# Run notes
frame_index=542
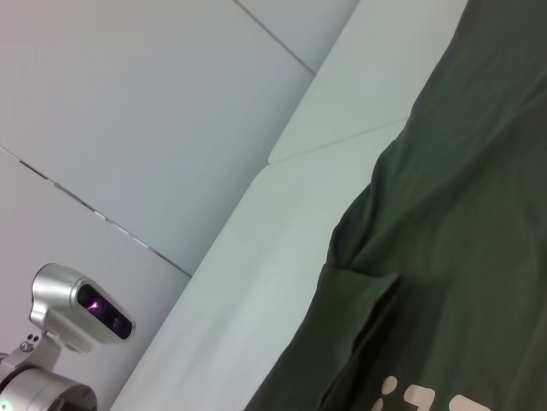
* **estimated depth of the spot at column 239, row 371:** 593 mm
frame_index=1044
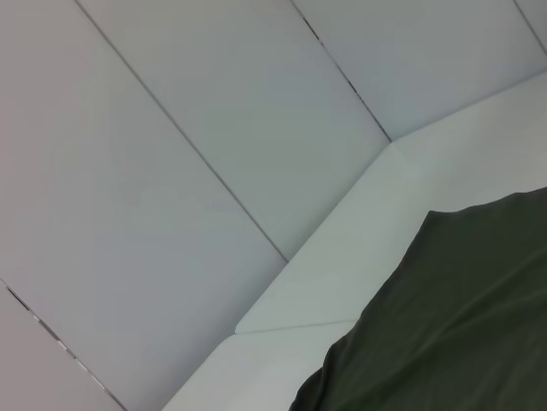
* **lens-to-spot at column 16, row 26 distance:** 993 mm
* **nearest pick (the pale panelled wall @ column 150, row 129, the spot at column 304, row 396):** the spot at column 304, row 396
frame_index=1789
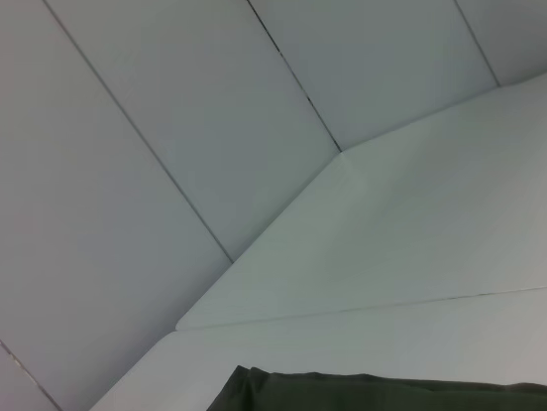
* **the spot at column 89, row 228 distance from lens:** 1034 mm
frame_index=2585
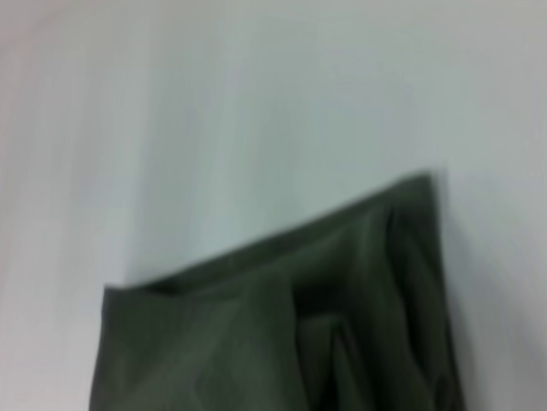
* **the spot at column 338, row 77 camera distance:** 353 mm
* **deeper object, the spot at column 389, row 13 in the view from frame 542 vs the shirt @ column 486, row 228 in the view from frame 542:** the spot at column 389, row 13 in the view from frame 542
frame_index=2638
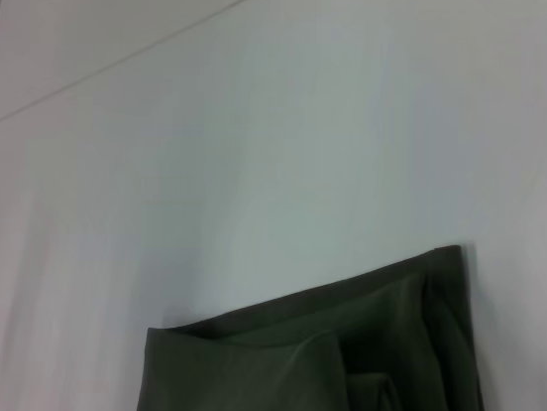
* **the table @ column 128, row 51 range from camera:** 648 mm
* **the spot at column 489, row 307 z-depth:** 304 mm
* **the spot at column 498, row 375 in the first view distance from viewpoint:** 330 mm
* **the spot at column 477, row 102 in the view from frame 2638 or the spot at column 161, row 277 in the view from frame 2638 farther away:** the spot at column 161, row 277 in the view from frame 2638
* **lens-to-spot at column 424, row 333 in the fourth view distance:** 271 mm
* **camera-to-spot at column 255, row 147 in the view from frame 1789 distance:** 1255 mm
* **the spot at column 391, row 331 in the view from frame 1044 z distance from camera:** 646 mm
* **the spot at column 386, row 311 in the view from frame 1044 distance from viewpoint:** 687 mm
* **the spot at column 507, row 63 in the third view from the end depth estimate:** 1054 mm
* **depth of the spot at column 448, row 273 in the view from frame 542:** 414 mm
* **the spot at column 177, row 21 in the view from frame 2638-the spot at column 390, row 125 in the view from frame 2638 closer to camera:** the spot at column 390, row 125 in the view from frame 2638
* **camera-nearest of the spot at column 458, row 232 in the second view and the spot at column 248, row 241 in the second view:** the spot at column 458, row 232 in the second view
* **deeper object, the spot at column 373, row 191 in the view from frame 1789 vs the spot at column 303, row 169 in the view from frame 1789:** the spot at column 303, row 169 in the view from frame 1789
